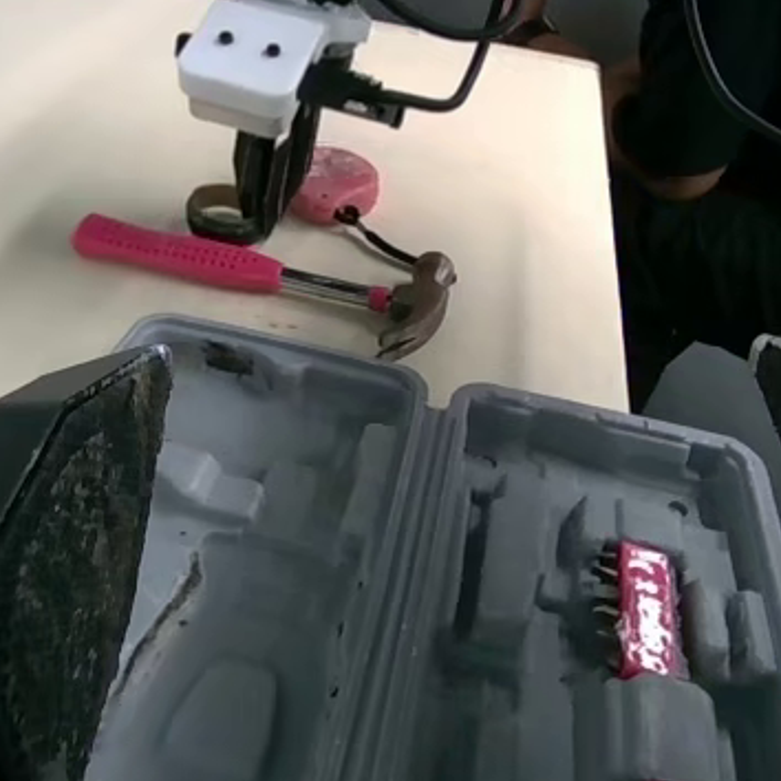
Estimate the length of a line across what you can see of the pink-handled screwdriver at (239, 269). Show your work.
Actual size ~ 15.0 cm
Opposite edges: (76, 232), (388, 303)
Size in pixels = sqrt((388 - 76)**2 + (303 - 232)**2) = 320 px
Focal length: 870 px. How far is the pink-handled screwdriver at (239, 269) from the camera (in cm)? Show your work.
Distance from the camera = focal length * actual size / size in pixels = 870 * 15.0 / 320 = 40.8 cm
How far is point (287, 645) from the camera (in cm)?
25.0
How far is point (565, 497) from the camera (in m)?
0.30
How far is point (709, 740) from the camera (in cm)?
22.8
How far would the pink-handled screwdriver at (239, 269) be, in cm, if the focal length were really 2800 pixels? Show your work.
Distance from the camera = focal length * actual size / size in pixels = 2800 * 15.0 / 320 = 131.2 cm
